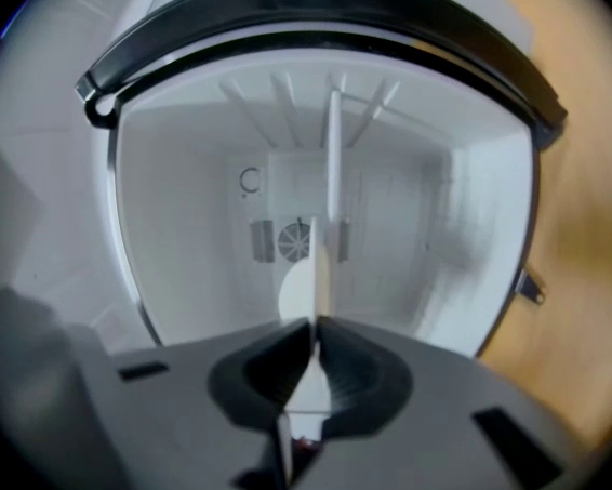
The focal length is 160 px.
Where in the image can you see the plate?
[298,281]

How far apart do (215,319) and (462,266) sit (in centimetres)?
39.6

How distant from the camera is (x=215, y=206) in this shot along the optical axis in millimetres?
251

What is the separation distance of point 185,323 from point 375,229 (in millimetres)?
343

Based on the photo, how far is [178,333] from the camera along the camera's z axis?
0.164 metres

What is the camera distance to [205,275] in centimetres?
22.9

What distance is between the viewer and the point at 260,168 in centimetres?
27.5

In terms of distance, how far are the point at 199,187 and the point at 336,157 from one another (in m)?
0.197

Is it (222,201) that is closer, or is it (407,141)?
(407,141)

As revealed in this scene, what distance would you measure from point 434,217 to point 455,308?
0.517 feet

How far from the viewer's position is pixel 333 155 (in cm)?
12.4

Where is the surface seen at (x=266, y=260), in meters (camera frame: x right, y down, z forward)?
(-0.081, 0.031, 0.330)

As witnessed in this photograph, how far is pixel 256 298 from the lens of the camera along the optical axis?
359mm

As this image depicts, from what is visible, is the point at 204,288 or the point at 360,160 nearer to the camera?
the point at 204,288

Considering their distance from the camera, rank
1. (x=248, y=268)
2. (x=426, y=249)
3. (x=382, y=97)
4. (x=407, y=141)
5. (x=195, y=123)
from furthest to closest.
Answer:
(x=248, y=268) → (x=426, y=249) → (x=407, y=141) → (x=195, y=123) → (x=382, y=97)

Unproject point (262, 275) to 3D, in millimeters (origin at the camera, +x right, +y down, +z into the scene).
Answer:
(-94, 65, 342)

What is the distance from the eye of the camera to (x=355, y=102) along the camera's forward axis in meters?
0.107

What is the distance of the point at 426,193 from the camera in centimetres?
25.3
